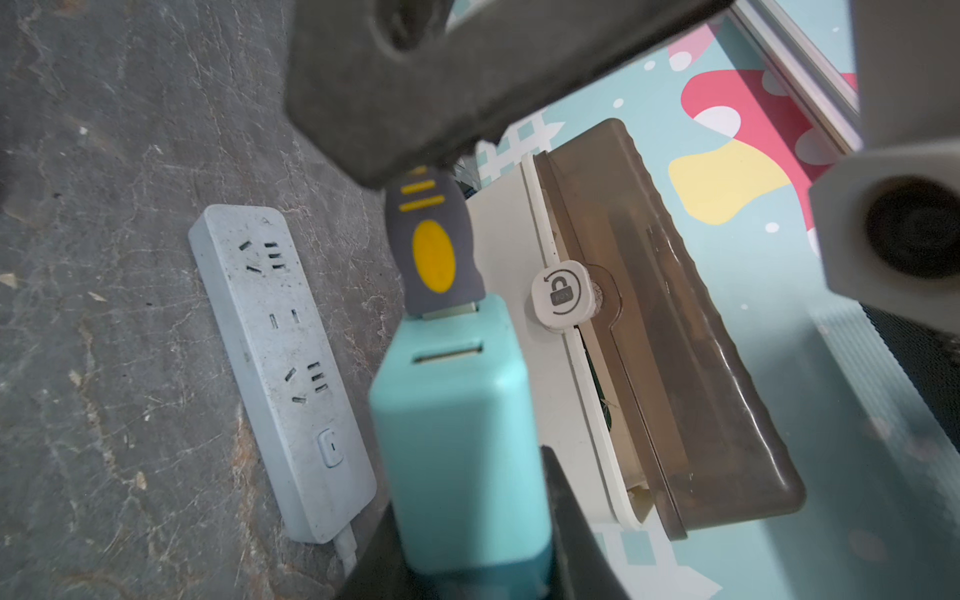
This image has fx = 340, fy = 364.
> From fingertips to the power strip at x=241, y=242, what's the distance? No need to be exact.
Approximately 17 cm.
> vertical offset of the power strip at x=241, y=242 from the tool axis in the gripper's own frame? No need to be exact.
3 cm up.
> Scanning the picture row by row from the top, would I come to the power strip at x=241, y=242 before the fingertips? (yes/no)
Yes.
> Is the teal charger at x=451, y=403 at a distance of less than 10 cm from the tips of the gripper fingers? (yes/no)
yes
